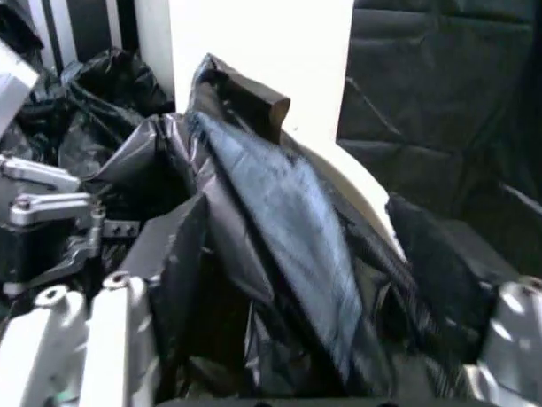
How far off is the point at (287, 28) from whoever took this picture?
around 18.5 in

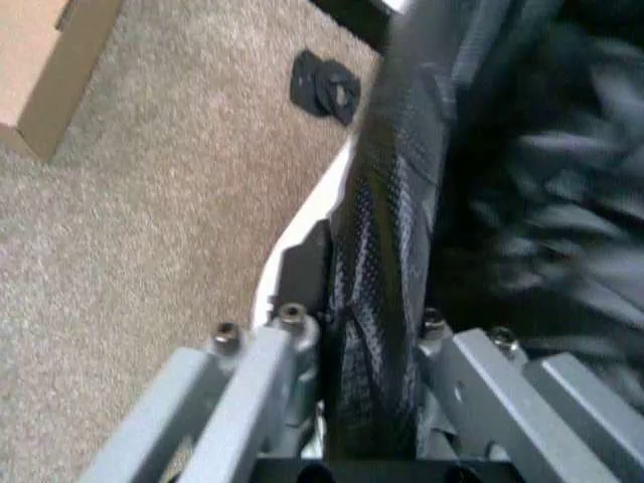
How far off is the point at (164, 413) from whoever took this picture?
around 2.7 in

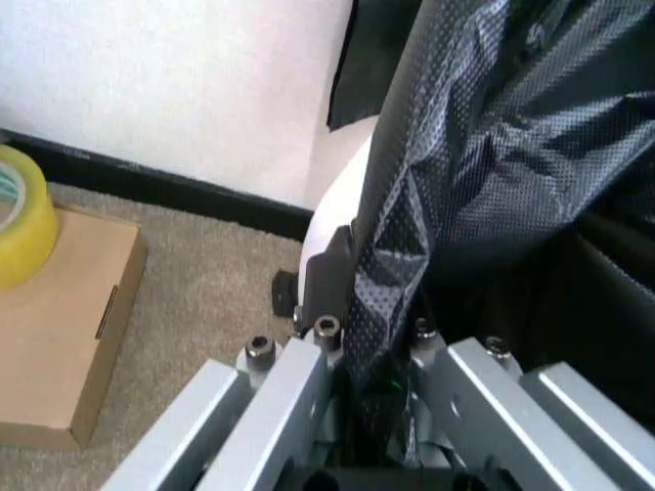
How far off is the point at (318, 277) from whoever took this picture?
around 4.6 in

